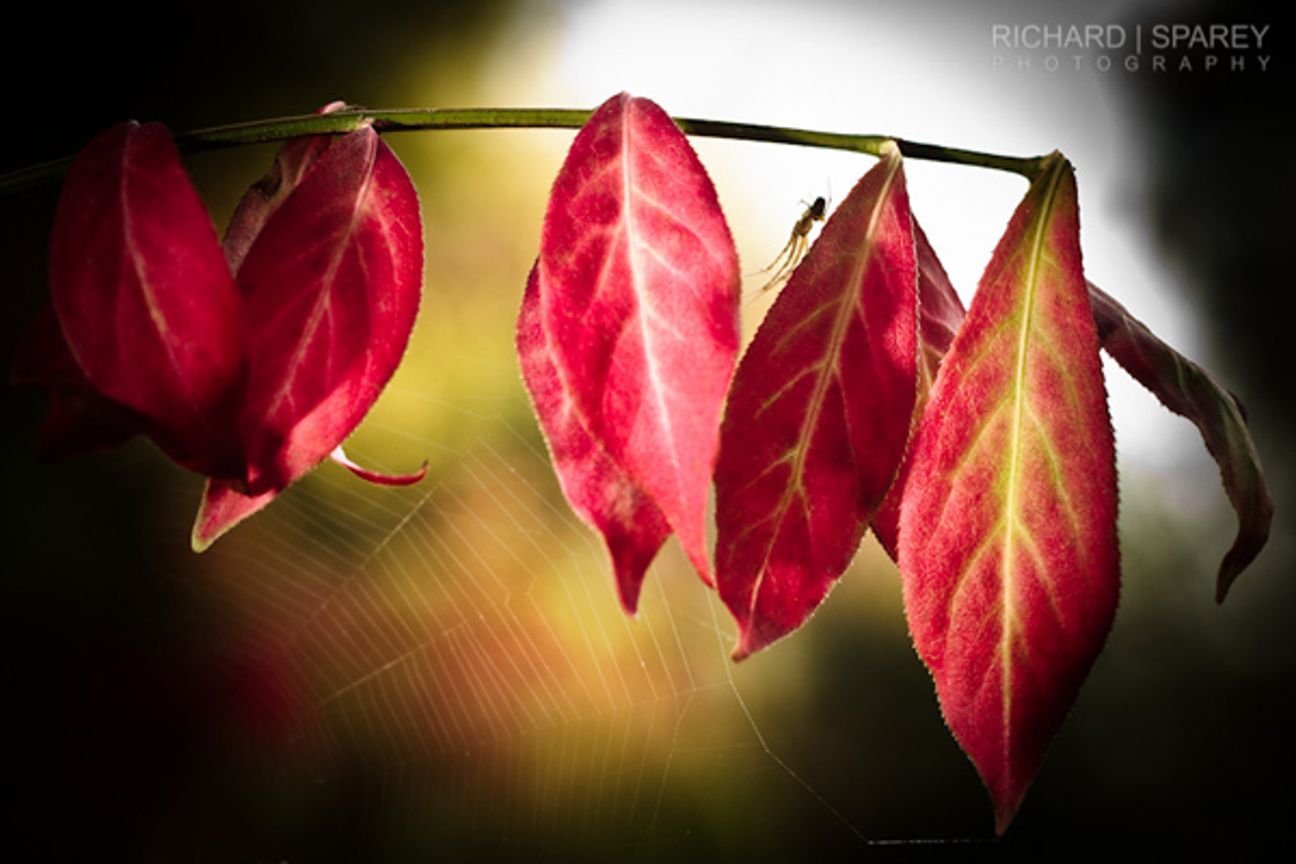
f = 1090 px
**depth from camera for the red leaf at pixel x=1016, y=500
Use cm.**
~8.6cm

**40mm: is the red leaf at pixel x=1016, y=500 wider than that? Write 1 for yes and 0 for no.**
0

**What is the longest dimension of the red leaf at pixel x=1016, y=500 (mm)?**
~53mm

